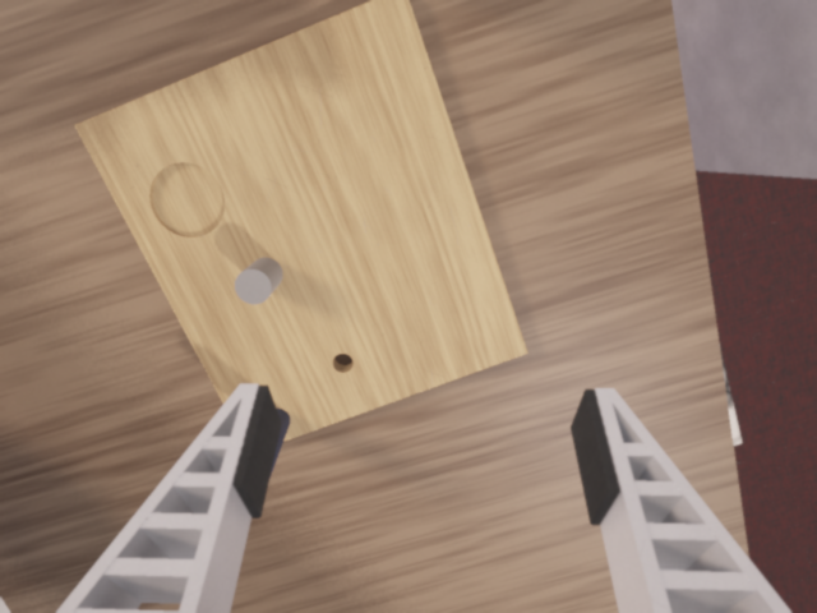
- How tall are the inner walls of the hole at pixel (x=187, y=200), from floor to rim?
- 3 millimeters
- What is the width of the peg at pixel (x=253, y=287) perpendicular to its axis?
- 15 millimeters
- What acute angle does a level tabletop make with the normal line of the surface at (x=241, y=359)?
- 90 degrees
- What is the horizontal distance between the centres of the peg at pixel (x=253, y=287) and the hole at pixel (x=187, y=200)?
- 44 millimeters
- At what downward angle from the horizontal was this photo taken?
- 73 degrees
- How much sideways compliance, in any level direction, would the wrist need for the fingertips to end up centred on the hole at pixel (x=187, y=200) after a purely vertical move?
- 99 millimeters
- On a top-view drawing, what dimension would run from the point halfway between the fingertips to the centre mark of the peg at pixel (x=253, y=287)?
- 63 millimeters
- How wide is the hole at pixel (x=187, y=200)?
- 31 millimeters
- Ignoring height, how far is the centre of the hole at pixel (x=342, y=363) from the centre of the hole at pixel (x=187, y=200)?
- 98 millimeters
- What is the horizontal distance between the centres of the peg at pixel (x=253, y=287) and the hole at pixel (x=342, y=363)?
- 54 millimeters
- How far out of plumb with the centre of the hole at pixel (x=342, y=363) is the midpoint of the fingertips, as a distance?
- 51 millimeters
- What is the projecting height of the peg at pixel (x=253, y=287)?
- 24 millimeters
